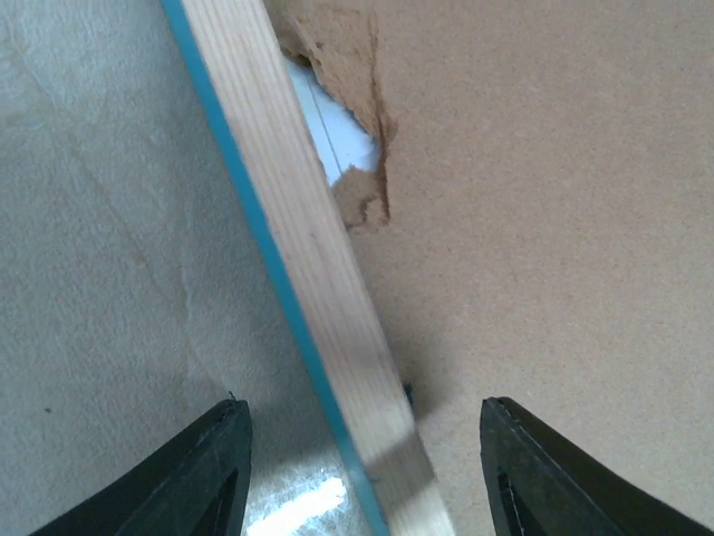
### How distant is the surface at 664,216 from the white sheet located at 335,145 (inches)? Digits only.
5

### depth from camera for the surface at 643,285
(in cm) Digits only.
15

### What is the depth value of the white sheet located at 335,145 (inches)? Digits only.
4

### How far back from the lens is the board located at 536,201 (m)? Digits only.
0.13

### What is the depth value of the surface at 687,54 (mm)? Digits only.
152

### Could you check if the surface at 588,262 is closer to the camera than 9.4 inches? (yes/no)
yes

